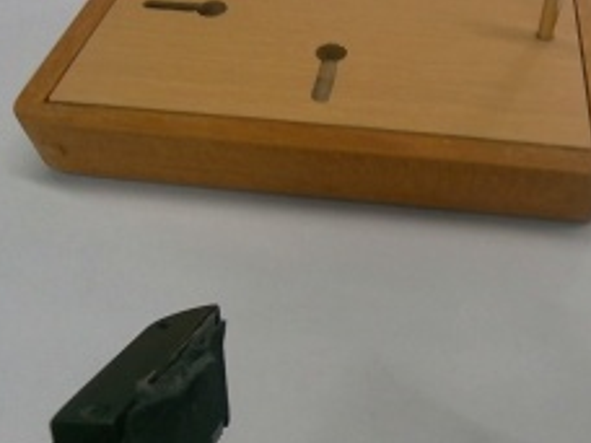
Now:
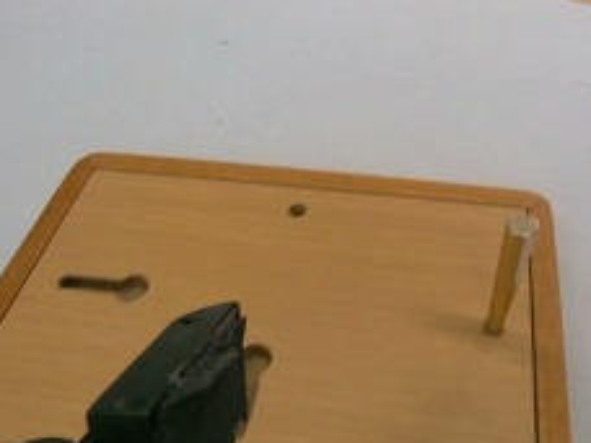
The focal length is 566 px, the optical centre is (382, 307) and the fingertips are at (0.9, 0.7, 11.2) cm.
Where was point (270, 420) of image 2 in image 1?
[350, 90]
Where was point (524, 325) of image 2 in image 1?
[572, 34]
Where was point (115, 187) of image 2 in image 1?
out of view
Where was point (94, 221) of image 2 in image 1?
out of view
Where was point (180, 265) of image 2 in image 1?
out of view
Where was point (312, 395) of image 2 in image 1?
[385, 75]
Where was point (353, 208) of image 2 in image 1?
out of view
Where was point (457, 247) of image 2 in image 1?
out of view
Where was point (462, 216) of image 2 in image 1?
out of view
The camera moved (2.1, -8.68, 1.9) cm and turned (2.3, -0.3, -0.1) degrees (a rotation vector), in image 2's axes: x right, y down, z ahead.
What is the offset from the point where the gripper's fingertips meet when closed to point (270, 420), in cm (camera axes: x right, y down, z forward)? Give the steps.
Same point in image 1: (350, 90)
Lens distortion: small
Without the rotation = (350, 90) rotated by (-2.3, 0.3, 0.1) degrees = (354, 116)
Shift in y = 116 − 420 = -304 px
Pixels from centre = 116 − 307 = -191 px
Depth = (focal length × move down − pixels from centre × move ahead) ÷ shift = (566 × (-8.68) − (-191) × 1.9) ÷ (-304) = (-4912.88 − (-362.9)) ÷ (-304) = -4549.98 ÷ (-304) = 15.0 cm
Right of the camera = (x − centre x) × depth ÷ focal length = (270 − 382) × 15.0 ÷ 566 = -3.0 cm
Down from the camera = (y − centre y) × depth ÷ focal length = (420 − 307) × 15.0 ÷ 566 = 3.0 cm
Offset = (right, down, depth) − fingertips = (-3.0, 3.0, 15.0) − (0.9, 0.7, 11.2) = (-3.9, 2.3, 3.8) cm
Is that point where the fingertips would close? no
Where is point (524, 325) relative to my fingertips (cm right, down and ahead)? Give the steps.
Same point in image 1: (572, 34)
Lens distortion: small
Without the rotation = (572, 34) rotated by (-2.3, 0.3, 0.1) degrees = (572, 61)
Shift in y = 61 − 325 = -264 px
Pixels from centre = 61 − 307 = -246 px
Depth = (focal length × move down − pixels from centre × move ahead) ÷ shift = (566 × (-8.68) − (-246) × 1.9) ÷ (-264) = (-4912.88 − (-467.4)) ÷ (-264) = -4445.48 ÷ (-264) = 16.8 cm
Right of the camera = (x − centre x) × depth ÷ focal length = (524 − 382) × 16.8 ÷ 566 = 4.2 cm
Down from the camera = (y − centre y) × depth ÷ focal length = (325 − 307) × 16.8 ÷ 566 = 0.5 cm
Offset = (right, down, depth) − fingertips = (4.2, 0.5, 16.8) − (0.9, 0.7, 11.2) = (3.3, -0.2, 5.6) cm
Is that point where the fingertips would close? no
